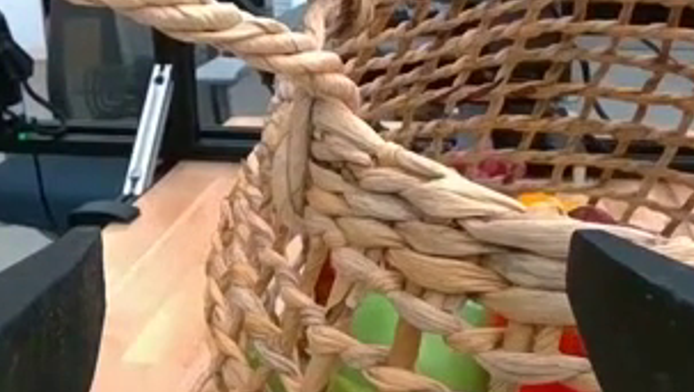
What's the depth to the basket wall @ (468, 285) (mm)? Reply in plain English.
In camera coordinates, the basket wall @ (468, 285) has a depth of 158 mm.
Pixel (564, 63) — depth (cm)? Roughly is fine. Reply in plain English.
Along the camera's viewing axis, pixel (564, 63) is 39 cm out.
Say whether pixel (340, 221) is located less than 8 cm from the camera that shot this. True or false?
False.
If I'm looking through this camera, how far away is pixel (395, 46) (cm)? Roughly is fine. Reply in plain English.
Seen from the camera, pixel (395, 46) lies at a depth of 35 cm.
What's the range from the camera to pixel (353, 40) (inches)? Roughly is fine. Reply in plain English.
The estimated depth of pixel (353, 40) from the camera is 12 in.
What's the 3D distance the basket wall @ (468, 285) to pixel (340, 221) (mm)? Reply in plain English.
Measured in 3D, the distance from the basket wall @ (468, 285) to pixel (340, 221) is 37 mm.
